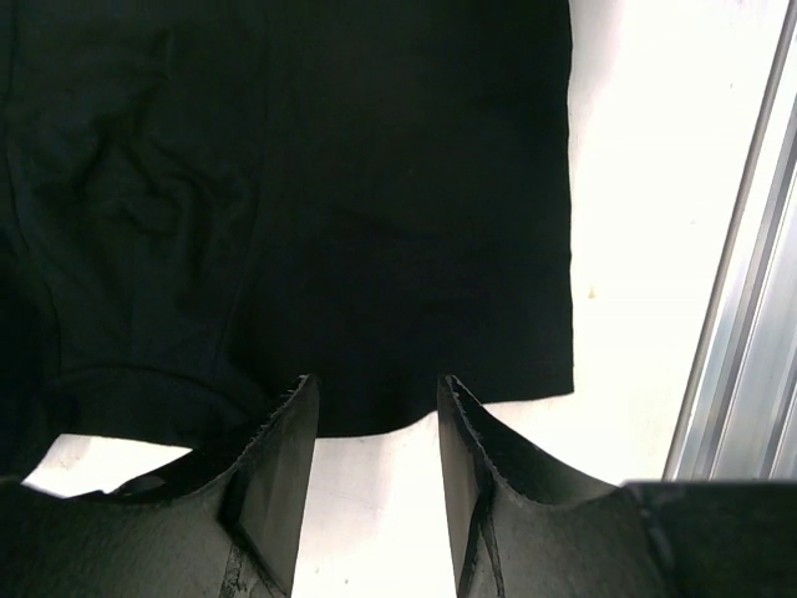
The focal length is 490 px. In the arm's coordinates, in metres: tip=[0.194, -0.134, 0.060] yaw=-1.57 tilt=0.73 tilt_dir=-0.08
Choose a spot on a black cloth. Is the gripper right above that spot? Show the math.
Black cloth: at (262, 193)
Where the gripper would land: (376, 349)
Gap right in the image ≈ -0.043 m
Gap up in the image ≈ 0.062 m
Image right, in the arm's axes = (cos(yaw), sin(yaw)) = (cos(-1.57), sin(-1.57)) = (0.001, -1.000)
Image up, in the arm's axes = (-sin(yaw), cos(yaw)) = (1.000, 0.001)
Move = gap right × image right + gap up × image up = -0.043 × (0.001, -1.000) + 0.062 × (1.000, 0.001) = (0.062, 0.043) m
New position = tip + move = (0.194, -0.134) + (0.062, 0.043) = (0.256, -0.091) m
Length of the move = √(0.062² + 0.043²) = 0.075 m
Lined up (within 0.02 m)? 0.075 ≥ 0.02, so no
